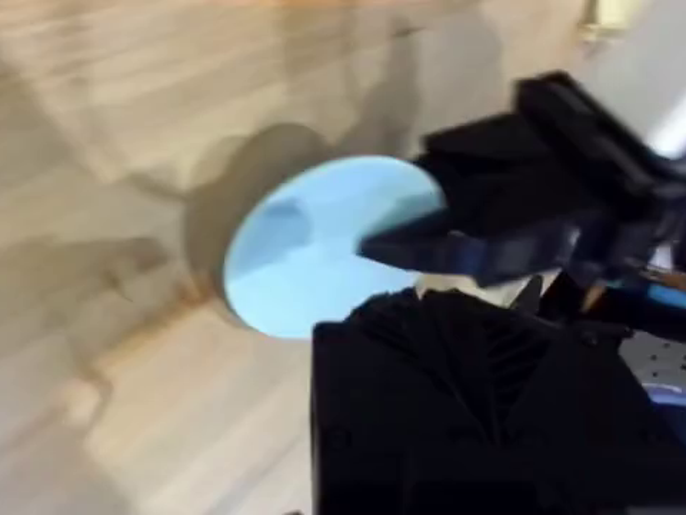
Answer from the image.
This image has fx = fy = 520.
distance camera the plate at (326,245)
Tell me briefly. Around 25.3 cm.
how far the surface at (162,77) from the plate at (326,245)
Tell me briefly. approx 10.5 cm
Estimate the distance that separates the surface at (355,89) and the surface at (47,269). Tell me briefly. It's about 18.9 cm.
